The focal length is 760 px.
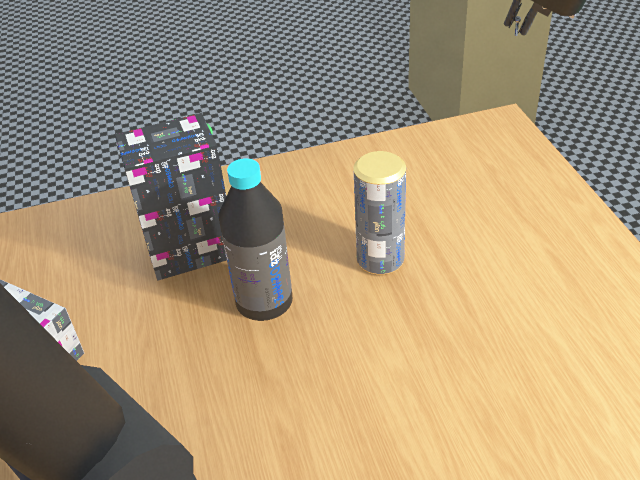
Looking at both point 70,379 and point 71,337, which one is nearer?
point 70,379

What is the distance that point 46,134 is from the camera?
2440 mm

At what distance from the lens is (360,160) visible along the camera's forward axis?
0.773 meters

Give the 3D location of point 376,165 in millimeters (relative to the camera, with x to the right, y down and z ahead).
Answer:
(57, -75, 766)

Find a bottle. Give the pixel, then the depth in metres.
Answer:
(255, 244), 0.728 metres

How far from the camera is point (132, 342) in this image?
31.07 inches

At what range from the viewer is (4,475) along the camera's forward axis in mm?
682

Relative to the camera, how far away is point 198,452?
688mm

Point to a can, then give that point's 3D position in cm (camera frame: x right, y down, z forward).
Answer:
(380, 211), at (6.1, -2.9, 77.4)

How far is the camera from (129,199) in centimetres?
96.5

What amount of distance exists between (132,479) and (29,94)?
2.386 m

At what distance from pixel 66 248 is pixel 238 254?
275 millimetres

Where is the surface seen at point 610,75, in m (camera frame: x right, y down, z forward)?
(0.951, -0.538, 2.500)

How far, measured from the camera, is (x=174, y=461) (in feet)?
1.766

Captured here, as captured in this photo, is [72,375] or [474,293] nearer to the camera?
[72,375]

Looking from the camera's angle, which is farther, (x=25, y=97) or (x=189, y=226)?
(x=25, y=97)

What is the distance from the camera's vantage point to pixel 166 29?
2930 mm

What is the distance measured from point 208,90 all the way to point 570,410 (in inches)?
82.08

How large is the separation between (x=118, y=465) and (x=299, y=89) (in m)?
2.153
